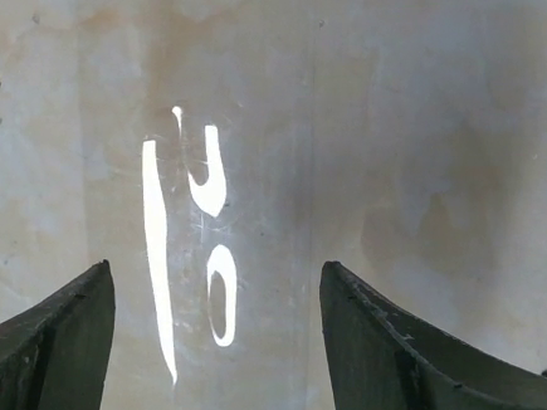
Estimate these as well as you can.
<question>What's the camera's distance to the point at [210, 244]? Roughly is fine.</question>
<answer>19 centimeters</answer>
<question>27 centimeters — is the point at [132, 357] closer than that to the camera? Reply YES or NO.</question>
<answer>YES</answer>
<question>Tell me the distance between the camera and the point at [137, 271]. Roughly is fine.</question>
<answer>21 centimeters</answer>
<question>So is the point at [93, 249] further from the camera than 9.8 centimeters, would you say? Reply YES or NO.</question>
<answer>YES</answer>
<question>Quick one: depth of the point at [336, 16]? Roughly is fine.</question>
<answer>16 centimeters</answer>
